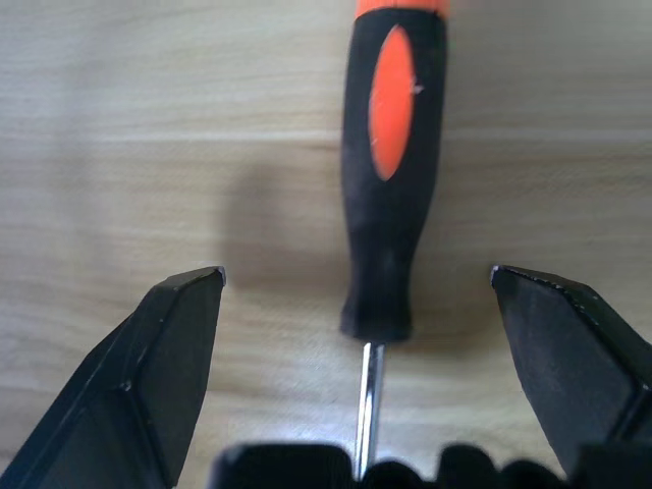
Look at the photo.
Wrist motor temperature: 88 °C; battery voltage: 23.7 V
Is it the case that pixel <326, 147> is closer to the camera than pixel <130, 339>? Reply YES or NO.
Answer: NO.
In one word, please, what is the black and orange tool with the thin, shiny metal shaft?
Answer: Screwdriver
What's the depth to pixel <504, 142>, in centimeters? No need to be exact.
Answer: 10
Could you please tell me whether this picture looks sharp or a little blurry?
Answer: The picture looks a little blurry.
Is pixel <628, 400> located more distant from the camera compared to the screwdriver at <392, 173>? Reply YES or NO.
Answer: NO.
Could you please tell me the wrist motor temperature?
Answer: The wrist motor temperature is 88 °C.
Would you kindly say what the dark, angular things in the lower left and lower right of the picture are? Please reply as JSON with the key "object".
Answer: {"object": "gripper fingers"}
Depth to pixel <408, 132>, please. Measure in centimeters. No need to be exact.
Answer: 9
